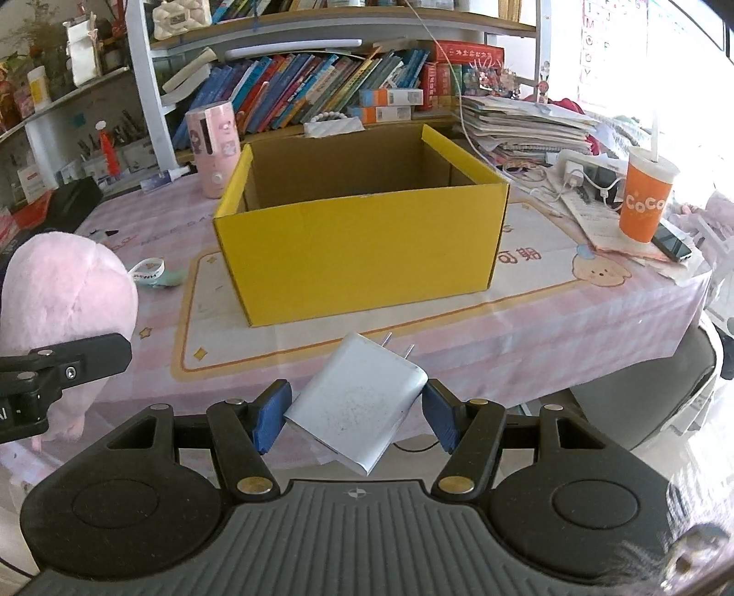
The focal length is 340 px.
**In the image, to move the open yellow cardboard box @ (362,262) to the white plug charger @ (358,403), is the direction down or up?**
down

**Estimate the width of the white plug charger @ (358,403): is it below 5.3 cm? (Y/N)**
Y

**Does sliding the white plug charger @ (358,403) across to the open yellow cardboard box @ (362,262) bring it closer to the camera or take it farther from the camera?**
farther

